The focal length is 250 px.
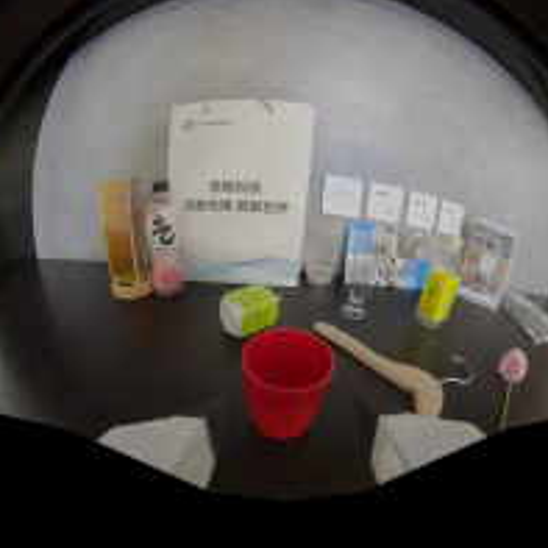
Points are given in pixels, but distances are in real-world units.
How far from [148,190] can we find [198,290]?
28.1cm

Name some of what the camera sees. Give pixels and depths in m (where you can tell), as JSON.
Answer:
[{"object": "red cup", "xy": [287, 379], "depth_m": 0.234}, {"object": "tall yellow glass", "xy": [126, 240]}, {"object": "wine glass", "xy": [357, 293]}, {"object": "green-and-white box", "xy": [248, 310], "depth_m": 0.317}, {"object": "wooden hanger", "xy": [388, 363]}, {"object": "small bottle", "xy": [162, 246], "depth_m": 0.387}]

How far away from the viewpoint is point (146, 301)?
40.3cm

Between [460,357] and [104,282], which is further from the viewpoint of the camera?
[104,282]

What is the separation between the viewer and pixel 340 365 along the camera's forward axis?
292 millimetres

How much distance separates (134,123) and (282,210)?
1.457 ft

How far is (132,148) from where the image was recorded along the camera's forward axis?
1.503 ft

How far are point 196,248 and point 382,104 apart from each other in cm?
51.7

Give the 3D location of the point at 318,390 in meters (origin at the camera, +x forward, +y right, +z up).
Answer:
(0.158, 0.031, -0.084)

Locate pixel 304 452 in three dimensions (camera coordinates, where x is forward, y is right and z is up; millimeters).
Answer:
(180, 26, -165)

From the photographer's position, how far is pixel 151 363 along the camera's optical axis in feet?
0.886

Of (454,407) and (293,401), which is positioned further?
(454,407)

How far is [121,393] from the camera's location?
0.214 meters

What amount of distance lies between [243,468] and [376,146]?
59.1 cm

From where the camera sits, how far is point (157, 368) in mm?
263

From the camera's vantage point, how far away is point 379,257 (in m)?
0.509

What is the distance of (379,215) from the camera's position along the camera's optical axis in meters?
0.501
